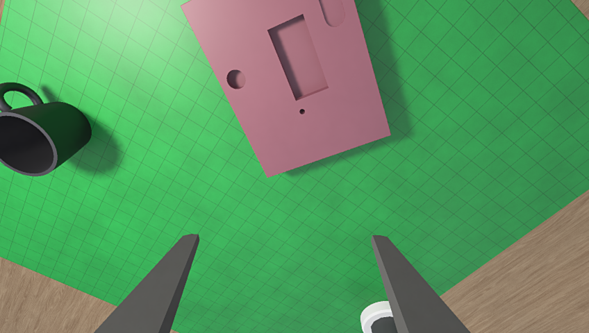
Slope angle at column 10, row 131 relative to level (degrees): 85
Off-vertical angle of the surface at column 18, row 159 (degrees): 3
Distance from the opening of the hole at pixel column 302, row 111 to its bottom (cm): 1
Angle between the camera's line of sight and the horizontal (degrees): 63
